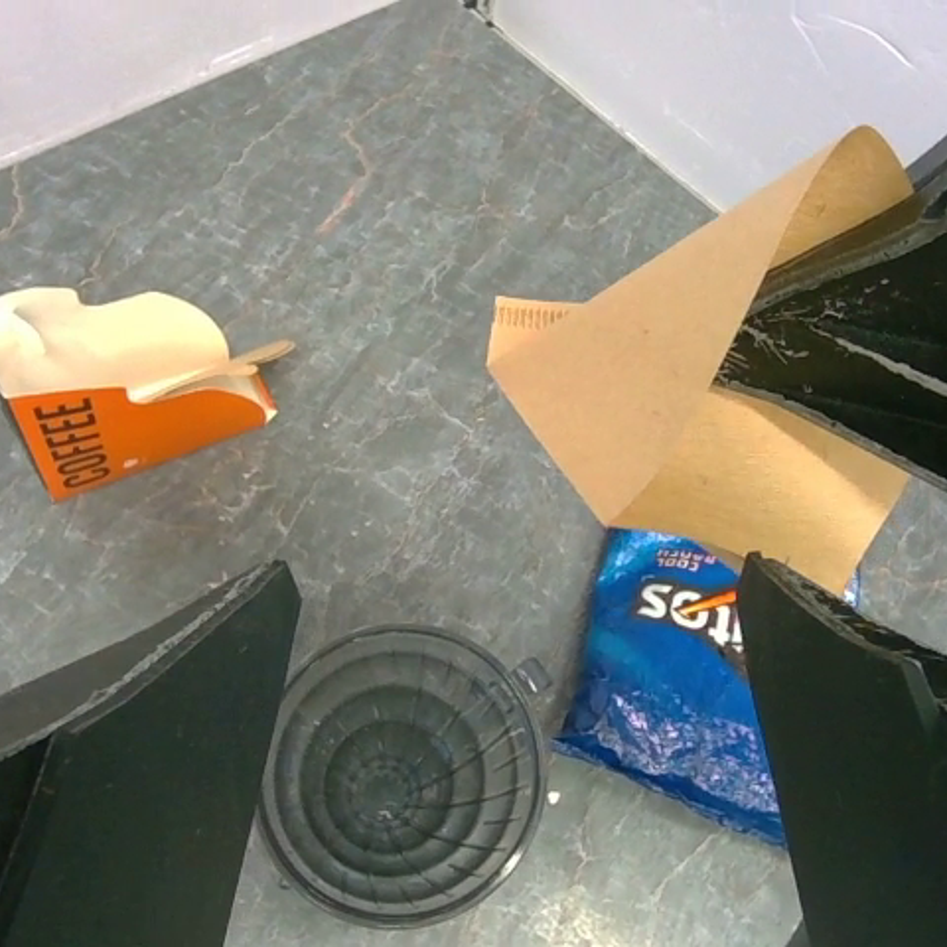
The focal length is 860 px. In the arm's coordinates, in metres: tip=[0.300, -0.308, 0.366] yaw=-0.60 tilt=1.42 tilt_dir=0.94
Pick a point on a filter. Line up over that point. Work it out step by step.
Filter: pixel (399, 809)
Going straight down, the gripper lands at: (390, 812)
Gap right in the picture ≈ 0.003 m
Gap up in the picture ≈ 0.001 m
Picture right, in the arm's axes = (cos(yaw), sin(yaw)) = (cos(-0.60), sin(-0.60)) = (0.825, -0.565)
Picture up, in the arm's axes = (-sin(yaw), cos(yaw)) = (0.565, 0.825)
Move = gap right × picture right + gap up × picture up = 0.003 × (0.825, -0.565) + 0.001 × (0.565, 0.825) = (0.003, -0.001) m
New position = tip + move = (0.300, -0.308) + (0.003, -0.001) = (0.303, -0.309) m
Distance to move = √(0.003² + (-0.001)²) = 0.003 m
Lined up to begin with (within 0.02 m)? 0.003 < 0.02, so yes
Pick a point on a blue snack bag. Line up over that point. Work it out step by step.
Blue snack bag: pixel (661, 721)
Going straight down, the gripper lands at: (390, 812)
Gap right in the picture ≈ 0.149 m
Gap up in the picture ≈ 0.062 m
Picture right, in the arm's axes = (cos(yaw), sin(yaw)) = (cos(-0.60), sin(-0.60)) = (0.825, -0.565)
Picture up, in the arm's axes = (-sin(yaw), cos(yaw)) = (0.565, 0.825)
Move = gap right × picture right + gap up × picture up = 0.149 × (0.825, -0.565) + 0.062 × (0.565, 0.825) = (0.158, -0.033) m
New position = tip + move = (0.300, -0.308) + (0.158, -0.033) = (0.458, -0.341) m
Distance to move = √(0.158² + (-0.033)²) = 0.161 m
Lined up to begin with (within 0.02 m)? 0.161 ≥ 0.02, so no
